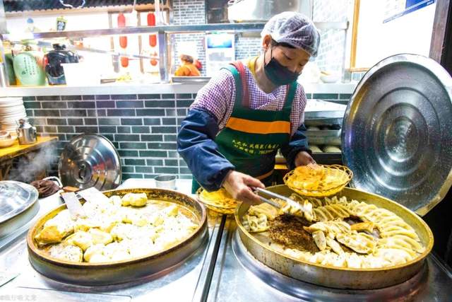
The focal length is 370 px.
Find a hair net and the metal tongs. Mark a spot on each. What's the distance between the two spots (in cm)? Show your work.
Hair net: pixel (293, 31), depth ≈ 152.2 cm
Metal tongs: pixel (280, 197), depth ≈ 129.6 cm
Difference in the image plane ≈ 65.3 cm
Depth difference = 152.2 - 129.6 = 22.6 cm
Total distance = √(difference in the image plane² + depth difference²) = √(65.3² + 22.6²) = 69.1 cm
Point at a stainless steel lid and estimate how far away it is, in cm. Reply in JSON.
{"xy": [90, 163], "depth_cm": 284.7}
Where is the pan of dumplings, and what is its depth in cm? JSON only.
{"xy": [337, 239], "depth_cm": 128.7}
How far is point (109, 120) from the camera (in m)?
3.027
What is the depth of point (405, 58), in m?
1.443
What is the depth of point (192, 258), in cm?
124.9
